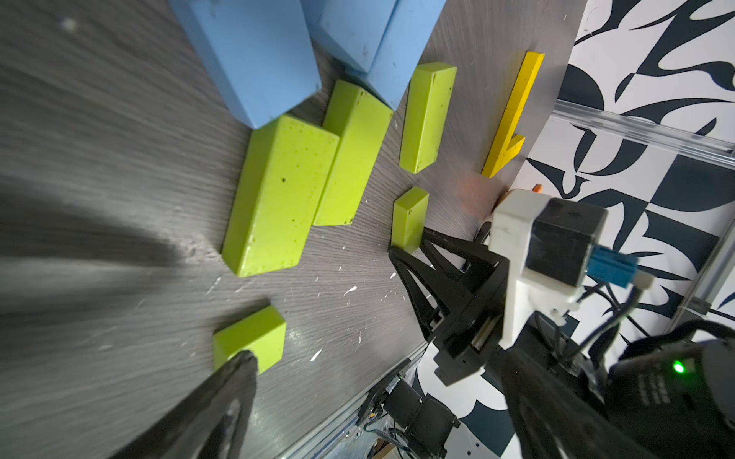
The fingertips would come level with the small corner block at column 256, row 335 after a forward move of 2.5 cm.
In this image, the small corner block at column 256, row 335 sits on the gripper's left.
